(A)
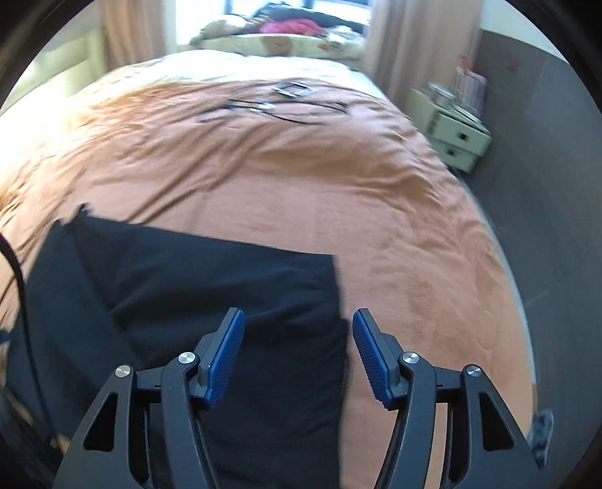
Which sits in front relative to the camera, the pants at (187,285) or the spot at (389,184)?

That would be the pants at (187,285).

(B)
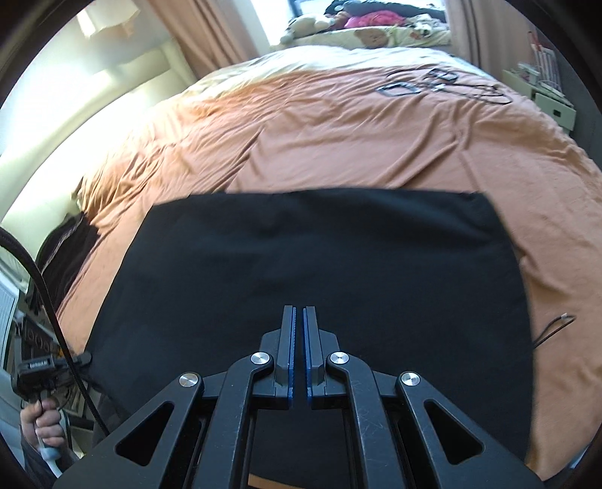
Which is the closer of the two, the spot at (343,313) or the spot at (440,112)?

The nearer one is the spot at (343,313).

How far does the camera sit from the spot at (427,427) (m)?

Approximately 0.04m.

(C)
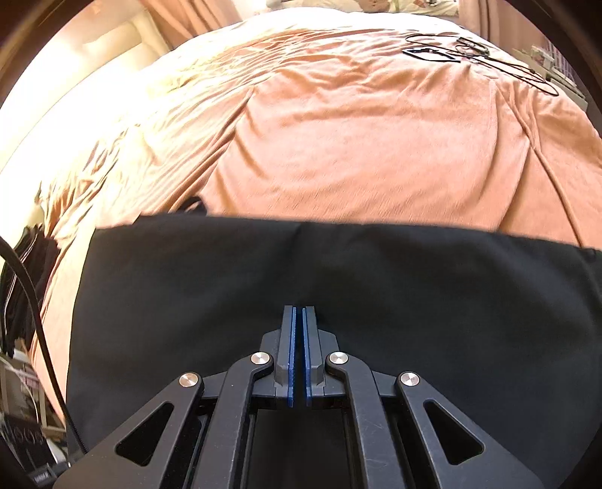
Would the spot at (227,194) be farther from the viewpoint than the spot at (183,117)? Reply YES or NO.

NO.

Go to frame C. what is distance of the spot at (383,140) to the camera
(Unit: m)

I'd estimate 0.18m.

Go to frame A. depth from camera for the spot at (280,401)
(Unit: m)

Roughly 0.18m.

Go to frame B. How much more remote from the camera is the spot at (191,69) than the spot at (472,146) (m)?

Roughly 0.82m farther from the camera.

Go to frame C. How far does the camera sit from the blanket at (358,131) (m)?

Around 0.20m.

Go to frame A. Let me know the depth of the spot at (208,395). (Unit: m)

0.06m or so.

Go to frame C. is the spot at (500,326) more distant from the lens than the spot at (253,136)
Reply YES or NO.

NO.

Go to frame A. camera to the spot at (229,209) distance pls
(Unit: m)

Its depth is about 0.30m.

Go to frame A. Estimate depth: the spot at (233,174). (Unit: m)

About 0.34m.

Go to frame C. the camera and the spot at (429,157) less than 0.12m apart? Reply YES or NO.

NO.

